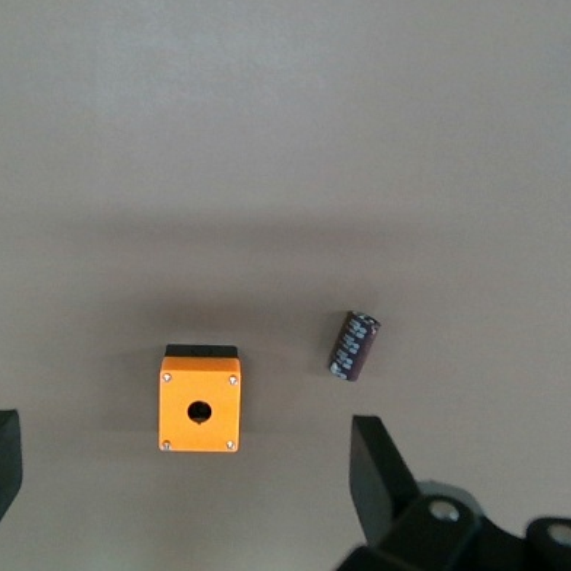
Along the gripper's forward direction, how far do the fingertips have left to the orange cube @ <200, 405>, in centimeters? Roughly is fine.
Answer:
35 centimeters.
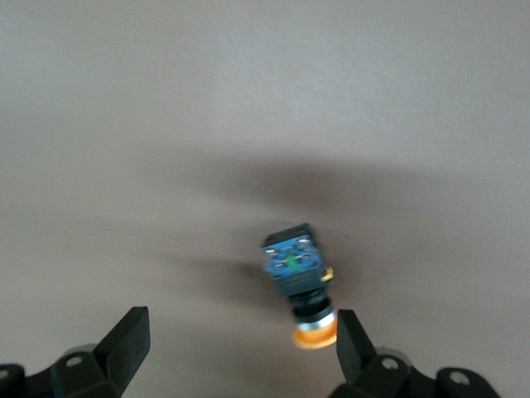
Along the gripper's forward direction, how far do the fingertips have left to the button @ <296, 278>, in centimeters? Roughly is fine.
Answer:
5 centimeters.
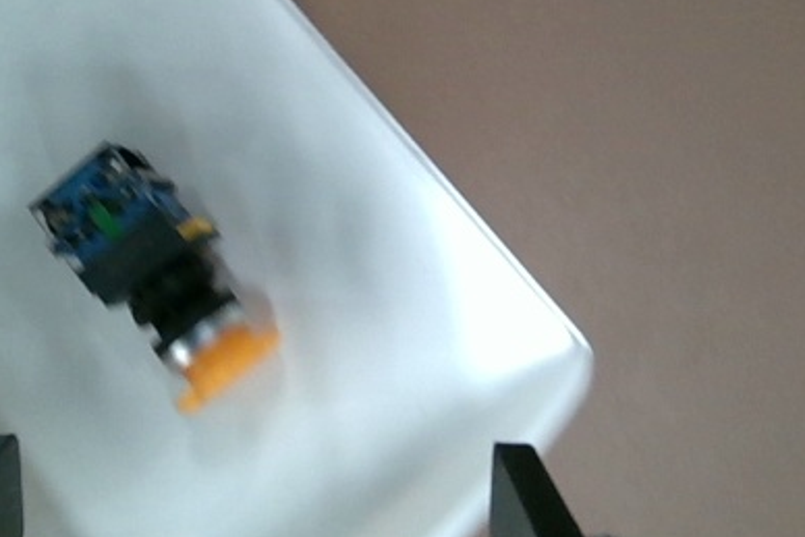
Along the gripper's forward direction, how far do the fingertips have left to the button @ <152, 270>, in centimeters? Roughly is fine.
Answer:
9 centimeters.
